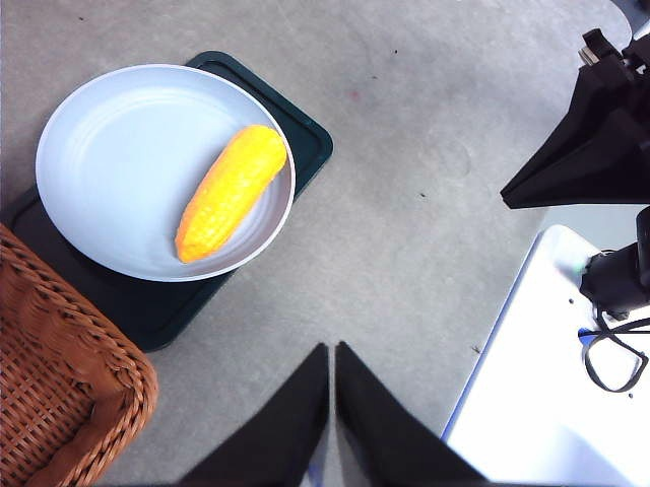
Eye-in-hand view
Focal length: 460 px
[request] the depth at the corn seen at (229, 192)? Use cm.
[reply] Maybe 37.4 cm.
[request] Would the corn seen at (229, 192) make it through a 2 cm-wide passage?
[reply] no
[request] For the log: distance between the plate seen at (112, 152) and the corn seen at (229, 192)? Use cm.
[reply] That's roughly 11.5 cm.
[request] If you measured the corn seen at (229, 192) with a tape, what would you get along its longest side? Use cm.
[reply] 14.0 cm, roughly.
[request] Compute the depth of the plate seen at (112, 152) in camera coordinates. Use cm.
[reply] The camera is 40.0 cm from the plate seen at (112, 152).
